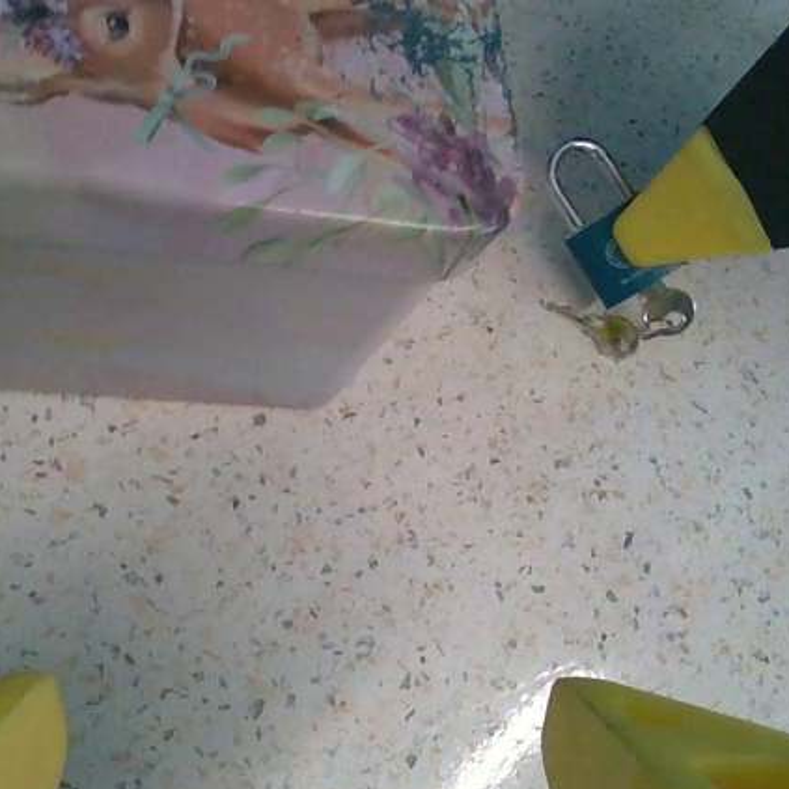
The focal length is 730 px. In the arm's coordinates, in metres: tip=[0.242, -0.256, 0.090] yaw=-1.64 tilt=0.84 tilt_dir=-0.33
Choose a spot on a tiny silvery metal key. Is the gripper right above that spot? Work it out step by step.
Tiny silvery metal key: pixel (668, 308)
Where the gripper would land: (208, 706)
Offset right in the image ≈ 0.127 m
Offset up in the image ≈ 0.111 m
Image right, in the arm's axes = (cos(yaw), sin(yaw)) = (cos(-1.64), sin(-1.64)) = (-0.069, -0.998)
Image up, in the arm's axes = (-sin(yaw), cos(yaw)) = (0.998, -0.069)
Move = offset right * image right + offset up * image up = 0.127 * (-0.069, -0.998) + 0.111 * (0.998, -0.069) = (0.102, -0.134) m
New position = tip + move = (0.242, -0.256) + (0.102, -0.134) = (0.344, -0.390) m
Distance to move = sqrt(0.102^2 + (-0.134)^2) = 0.168 m
Lined up (within 0.02 m)? 0.168 >= 0.02, so no
